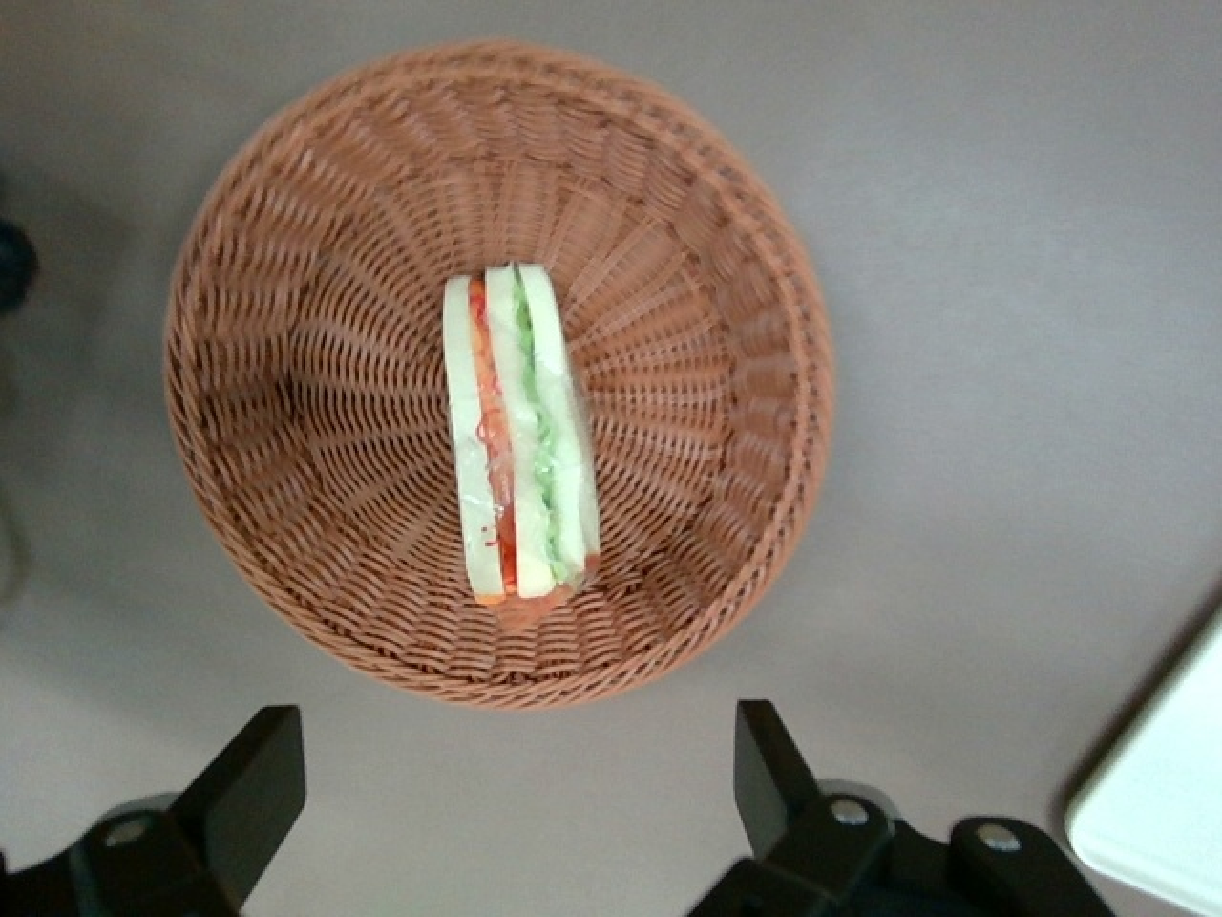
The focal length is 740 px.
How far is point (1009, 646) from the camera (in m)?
0.405
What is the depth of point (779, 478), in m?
0.329
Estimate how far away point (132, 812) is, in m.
0.103
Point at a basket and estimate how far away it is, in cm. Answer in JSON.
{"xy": [289, 533], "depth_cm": 36.4}
